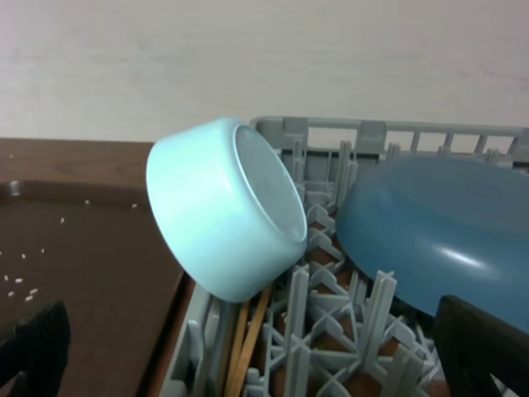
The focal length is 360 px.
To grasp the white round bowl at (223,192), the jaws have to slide left.
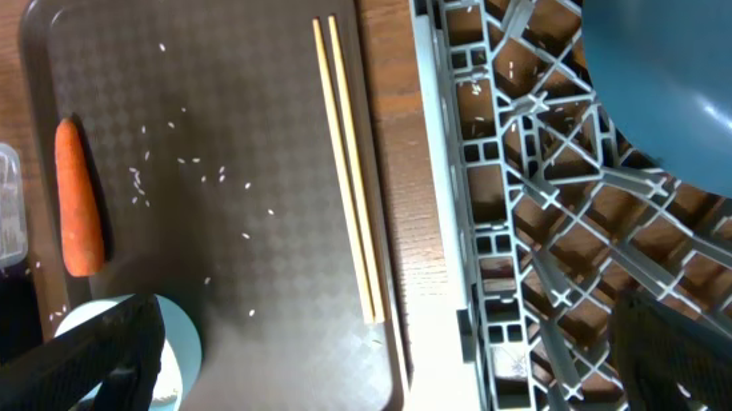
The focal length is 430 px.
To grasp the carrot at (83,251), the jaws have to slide left.
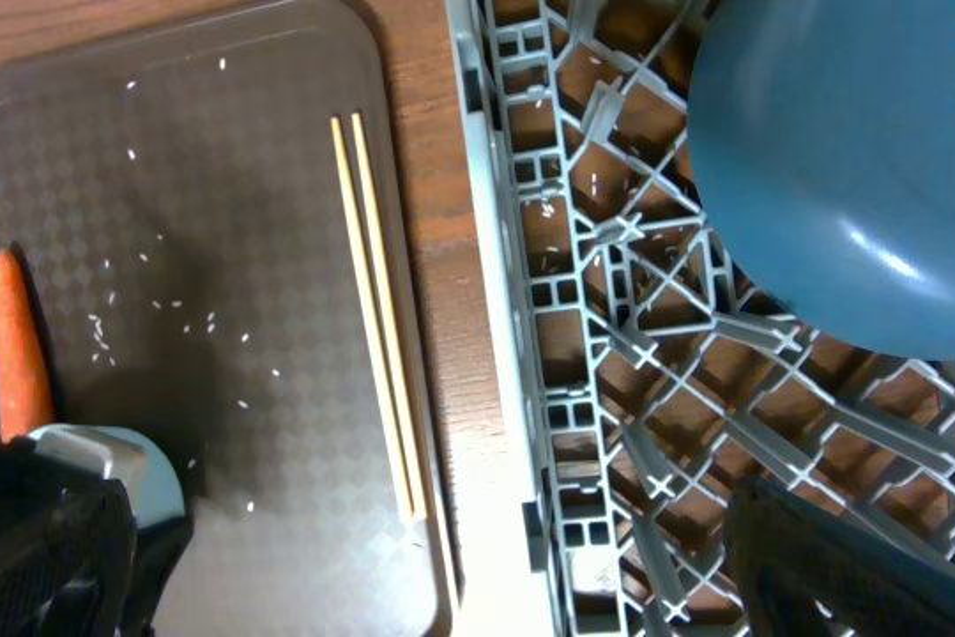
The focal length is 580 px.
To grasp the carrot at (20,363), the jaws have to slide left.
